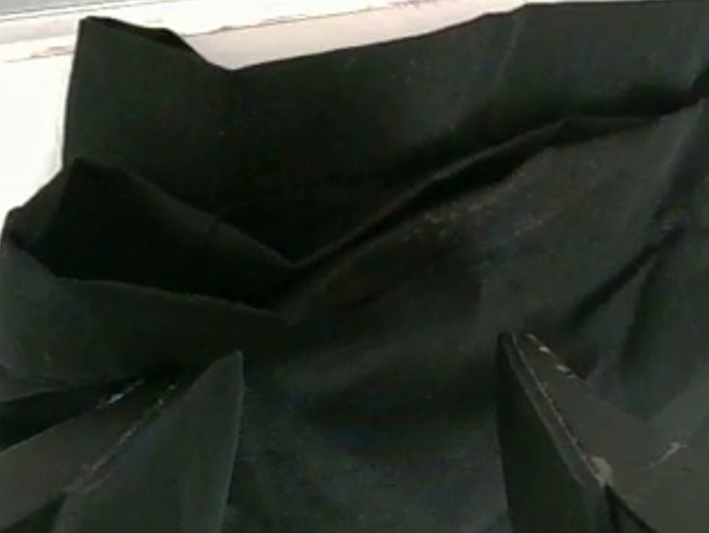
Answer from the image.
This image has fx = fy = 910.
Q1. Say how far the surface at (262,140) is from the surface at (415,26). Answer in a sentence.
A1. I'd say 1.5 inches.

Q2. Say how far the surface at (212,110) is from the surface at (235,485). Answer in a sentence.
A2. I'd say 2.5 inches.

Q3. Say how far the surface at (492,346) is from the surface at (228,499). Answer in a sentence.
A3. I'd say 2.1 inches.

